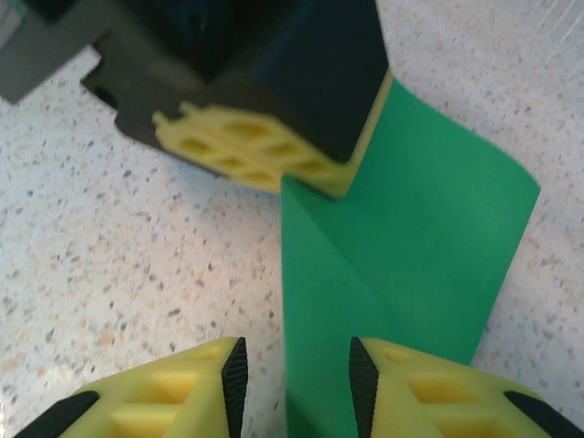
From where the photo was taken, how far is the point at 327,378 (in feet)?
0.394

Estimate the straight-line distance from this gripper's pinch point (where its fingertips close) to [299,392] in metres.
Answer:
0.032

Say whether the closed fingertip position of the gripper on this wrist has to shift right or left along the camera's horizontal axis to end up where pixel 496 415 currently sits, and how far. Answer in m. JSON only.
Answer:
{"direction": "right", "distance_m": 0.030}

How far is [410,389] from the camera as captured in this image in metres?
0.065

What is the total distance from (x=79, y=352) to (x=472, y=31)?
338mm

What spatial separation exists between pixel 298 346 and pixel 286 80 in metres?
0.089

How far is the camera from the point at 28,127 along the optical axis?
0.175m

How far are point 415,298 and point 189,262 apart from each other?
0.092 meters

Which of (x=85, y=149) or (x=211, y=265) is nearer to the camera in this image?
(x=211, y=265)

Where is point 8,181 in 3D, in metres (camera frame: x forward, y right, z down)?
(0.156, -0.126, -0.018)

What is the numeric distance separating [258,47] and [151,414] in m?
0.064

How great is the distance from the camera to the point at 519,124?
222mm

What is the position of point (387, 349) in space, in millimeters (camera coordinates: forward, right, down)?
(80, 21, 29)

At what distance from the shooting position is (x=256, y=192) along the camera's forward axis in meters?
0.168

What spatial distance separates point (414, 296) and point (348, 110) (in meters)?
0.090

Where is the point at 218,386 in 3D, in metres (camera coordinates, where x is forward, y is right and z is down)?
(0.066, -0.014, 0.030)

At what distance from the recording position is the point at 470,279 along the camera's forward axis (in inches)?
5.94

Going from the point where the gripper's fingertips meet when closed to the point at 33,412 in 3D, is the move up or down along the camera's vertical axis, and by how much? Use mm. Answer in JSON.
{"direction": "down", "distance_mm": 24}

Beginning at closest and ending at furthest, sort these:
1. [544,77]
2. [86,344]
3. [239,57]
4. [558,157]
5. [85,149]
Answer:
[239,57]
[86,344]
[85,149]
[558,157]
[544,77]

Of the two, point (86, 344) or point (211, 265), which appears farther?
point (211, 265)

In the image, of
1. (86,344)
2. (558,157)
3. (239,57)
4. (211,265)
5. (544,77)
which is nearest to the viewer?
(239,57)

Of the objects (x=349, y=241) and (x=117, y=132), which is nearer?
(x=349, y=241)

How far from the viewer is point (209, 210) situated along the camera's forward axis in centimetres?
15.9

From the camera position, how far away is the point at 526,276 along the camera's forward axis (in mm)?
159

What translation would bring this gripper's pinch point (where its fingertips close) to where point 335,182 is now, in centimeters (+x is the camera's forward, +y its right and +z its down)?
(0.5, 1.0, -4.6)

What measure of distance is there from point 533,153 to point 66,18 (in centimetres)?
23.3

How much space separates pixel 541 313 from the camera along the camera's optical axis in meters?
0.149
